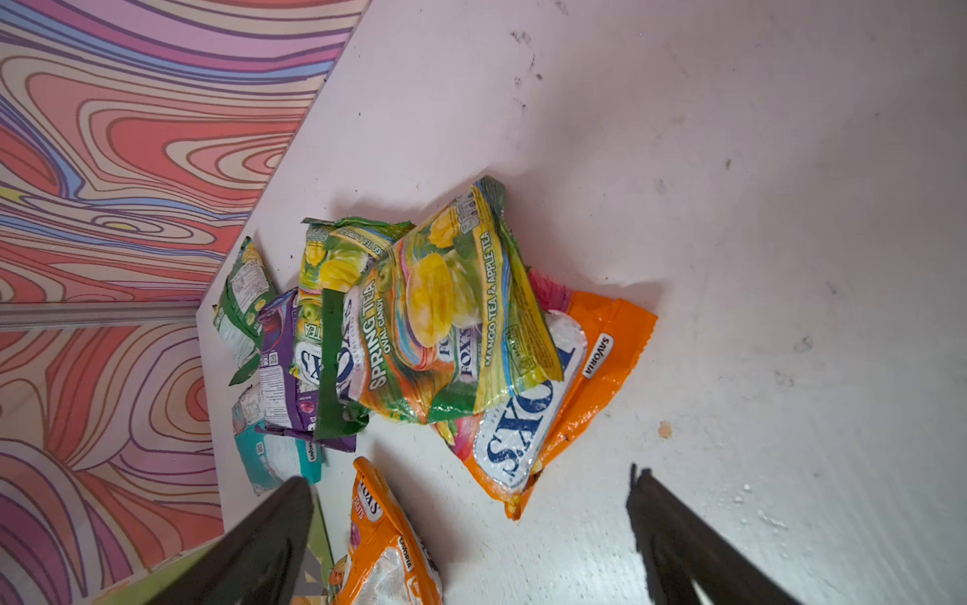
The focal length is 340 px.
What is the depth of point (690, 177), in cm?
15.7
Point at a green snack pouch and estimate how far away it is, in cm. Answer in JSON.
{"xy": [448, 343], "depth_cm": 17.8}
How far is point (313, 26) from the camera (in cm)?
35.5
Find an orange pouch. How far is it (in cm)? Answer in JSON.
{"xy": [505, 442], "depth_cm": 18.7}
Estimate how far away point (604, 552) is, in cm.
18.6
